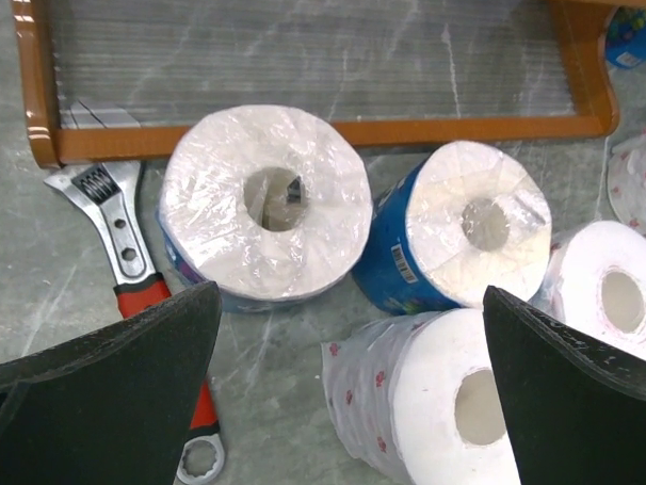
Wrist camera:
[request] The orange tool handle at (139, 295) would fall on which page of a book spread, left or right, if the image is printed mirrored?
A: right
B: left
[reply] A: right
[request] Of two statements, 'the orange tool handle is left of the centre' and 'the orange tool handle is right of the centre', which is false, the second or the first?
A: the first
B: the second
[reply] B: the second
